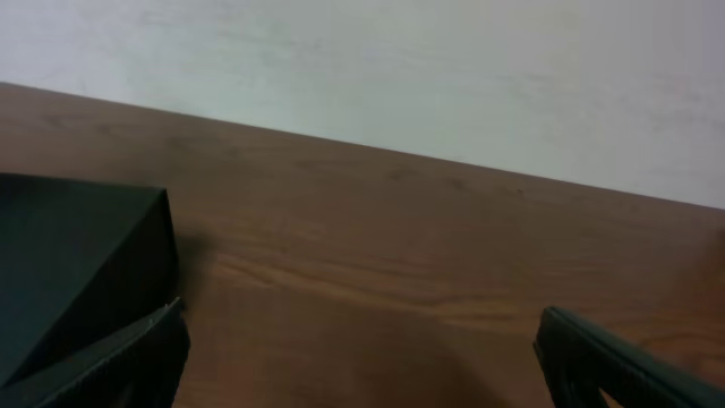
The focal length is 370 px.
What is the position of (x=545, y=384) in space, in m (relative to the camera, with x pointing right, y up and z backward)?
(0.142, -0.138, -0.277)

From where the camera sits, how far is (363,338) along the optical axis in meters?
0.292

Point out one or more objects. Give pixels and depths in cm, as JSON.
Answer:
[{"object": "pale wall", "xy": [395, 68], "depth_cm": 54.1}]

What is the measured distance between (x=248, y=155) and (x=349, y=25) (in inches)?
9.19

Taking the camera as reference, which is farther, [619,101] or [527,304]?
[619,101]

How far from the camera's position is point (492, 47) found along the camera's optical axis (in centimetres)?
51.2

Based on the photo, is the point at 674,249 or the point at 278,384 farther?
the point at 674,249

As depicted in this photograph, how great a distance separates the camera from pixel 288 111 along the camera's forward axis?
1.950ft

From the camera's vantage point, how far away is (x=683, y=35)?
0.479 m

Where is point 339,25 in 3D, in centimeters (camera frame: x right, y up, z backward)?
(-2.8, 25.0, -51.7)

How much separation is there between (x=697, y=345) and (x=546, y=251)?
0.149 meters

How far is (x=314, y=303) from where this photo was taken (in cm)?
31.6

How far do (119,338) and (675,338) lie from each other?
439 mm

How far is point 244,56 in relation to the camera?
558 millimetres

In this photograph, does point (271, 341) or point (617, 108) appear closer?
point (271, 341)

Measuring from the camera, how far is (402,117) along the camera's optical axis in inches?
22.73

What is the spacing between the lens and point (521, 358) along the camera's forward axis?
0.294m

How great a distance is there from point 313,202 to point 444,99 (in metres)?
0.264
